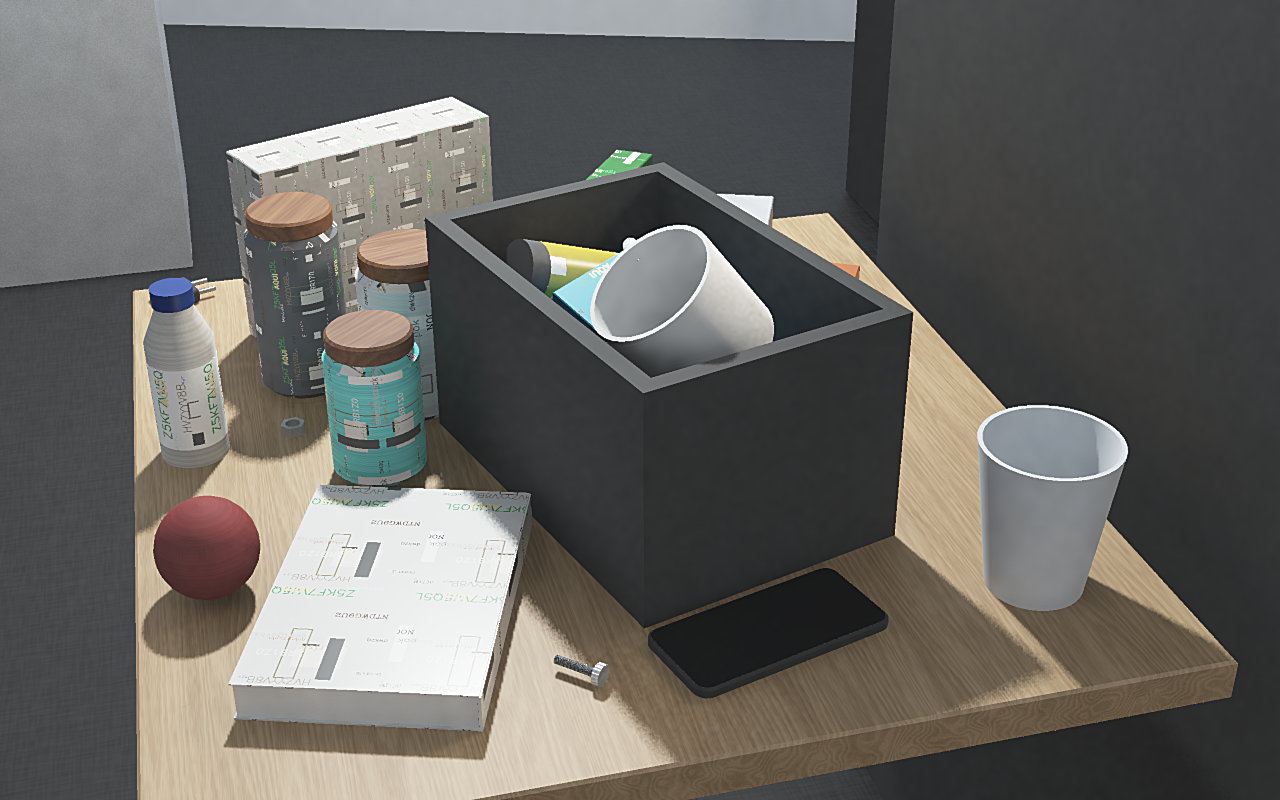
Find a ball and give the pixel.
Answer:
(206, 547)

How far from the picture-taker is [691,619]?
3.480ft

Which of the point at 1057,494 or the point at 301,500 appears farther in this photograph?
the point at 301,500

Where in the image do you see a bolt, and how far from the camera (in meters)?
(594, 673), 1.009 meters

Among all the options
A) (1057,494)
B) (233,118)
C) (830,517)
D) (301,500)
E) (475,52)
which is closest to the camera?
(1057,494)

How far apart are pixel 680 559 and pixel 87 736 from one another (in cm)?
117.9

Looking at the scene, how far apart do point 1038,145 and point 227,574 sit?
699mm

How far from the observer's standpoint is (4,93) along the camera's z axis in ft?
9.39

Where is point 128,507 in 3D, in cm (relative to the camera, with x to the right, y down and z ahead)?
(-72.6, 15.3, 240.6)

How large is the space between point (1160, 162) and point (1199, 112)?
6.0 centimetres

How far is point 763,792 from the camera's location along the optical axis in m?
1.89

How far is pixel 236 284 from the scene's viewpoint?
1503 mm

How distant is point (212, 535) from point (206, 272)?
211.7 centimetres

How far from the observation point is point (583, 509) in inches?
43.28

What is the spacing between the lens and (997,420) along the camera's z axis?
42.72 inches

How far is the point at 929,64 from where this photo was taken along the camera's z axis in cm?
150.4

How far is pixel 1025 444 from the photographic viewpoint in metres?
1.10

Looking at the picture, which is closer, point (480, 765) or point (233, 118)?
point (480, 765)

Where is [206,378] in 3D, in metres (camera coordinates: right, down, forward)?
(-0.310, -0.015, 1.210)
